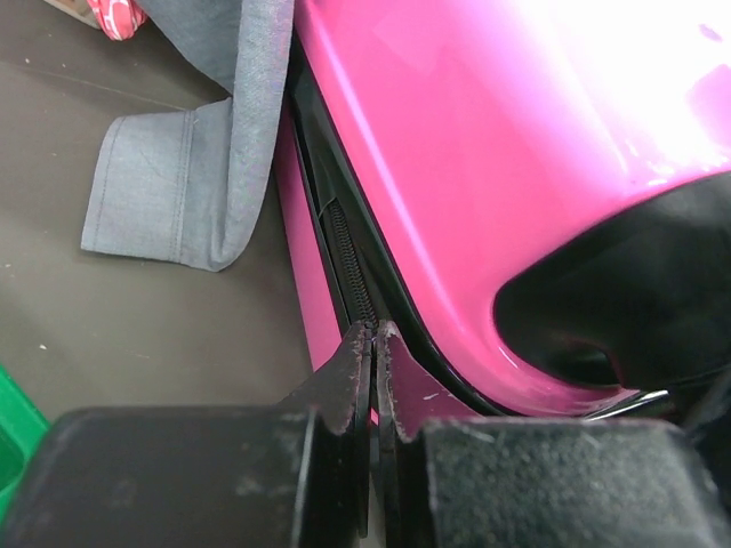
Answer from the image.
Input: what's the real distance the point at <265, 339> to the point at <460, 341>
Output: 16.1 cm
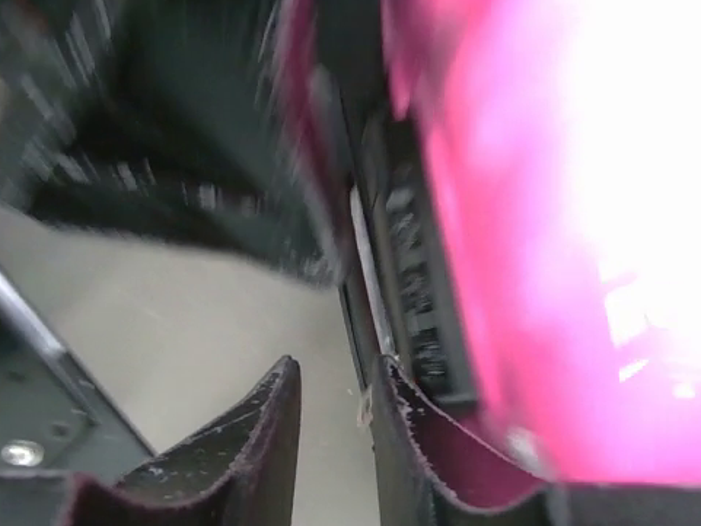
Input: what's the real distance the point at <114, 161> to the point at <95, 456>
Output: 24.4 cm
